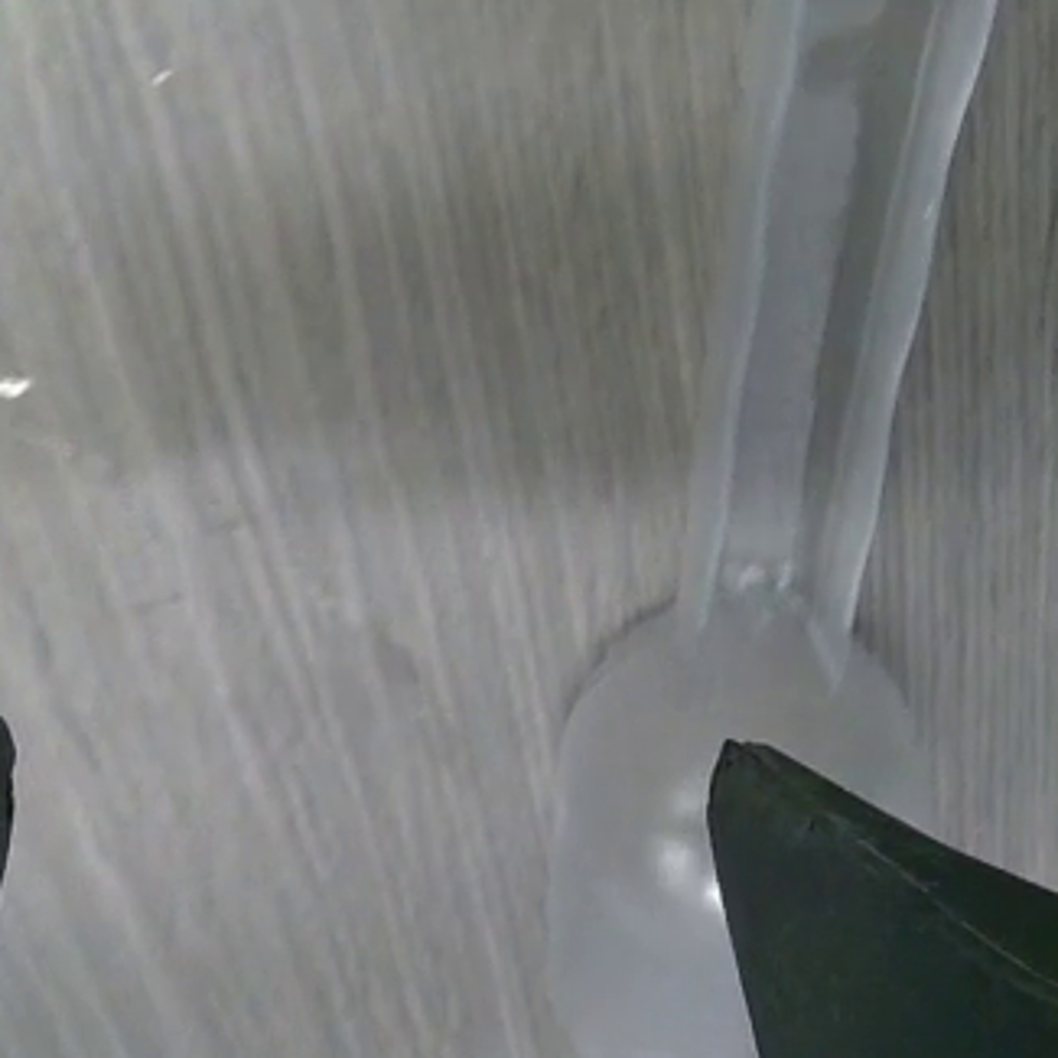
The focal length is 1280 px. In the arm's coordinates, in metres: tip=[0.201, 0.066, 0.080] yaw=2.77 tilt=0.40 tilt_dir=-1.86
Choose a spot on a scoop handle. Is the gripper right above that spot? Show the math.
Scoop handle: pixel (864, 69)
Going straight down, the gripper lands at: (377, 526)
Offset right in the image ≈ 0.066 m
Offset up in the image ≈ 0.071 m
Image right, in the arm's axes = (cos(yaw), sin(yaw)) = (cos(2.77), sin(2.77)) = (-0.932, 0.363)
Image up, in the arm's axes = (-sin(yaw), cos(yaw)) = (-0.363, -0.932)
Move = offset right · image right + offset up · image up = 0.066 · (-0.932, 0.363) + 0.071 · (-0.363, -0.932) = (-0.087, -0.042) m
New position = tip + move = (0.201, 0.066) + (-0.087, -0.042) = (0.114, 0.024) m
Length of the move = √((-0.087)² + (-0.042)²) = 0.097 m
Lined up (within 0.02 m)? 0.097 ≥ 0.02, so no
